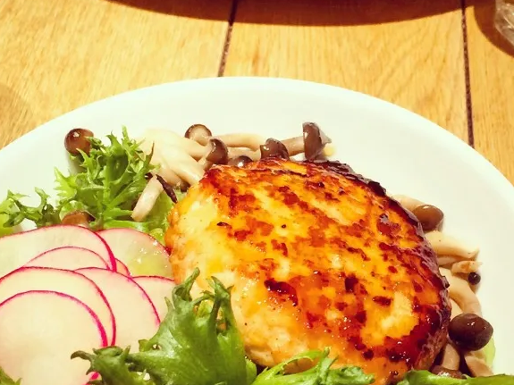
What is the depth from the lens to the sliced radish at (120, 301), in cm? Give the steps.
Edge pixels: (92, 268), (135, 348)
Real size across the line of sight ≈ 3.3 cm
Apparent size = sqrt((135 - 92)^2 + (348 - 268)^2) = 91 px
Focal length ≈ 1000 px
Distance = focal length * real size / apparent size = 1000 * 3.3 / 91 = 36.3 cm
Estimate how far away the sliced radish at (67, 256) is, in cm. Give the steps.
Edge pixels: (25, 265), (108, 265)
Real size across the line of sight ≈ 3.1 cm
Apparent size = 108 - 25 = 83 px
Distance = focal length * real size / apparent size = 1000 * 3.1 / 83 = 37.3 cm
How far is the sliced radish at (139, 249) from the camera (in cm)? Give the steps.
Edge pixels: (97, 232), (171, 276)
Real size across the line of sight ≈ 3.4 cm
Apparent size = sqrt((171 - 97)^2 + (276 - 232)^2) = 86 px
Distance = focal length * real size / apparent size = 1000 * 3.4 / 86 = 39.5 cm
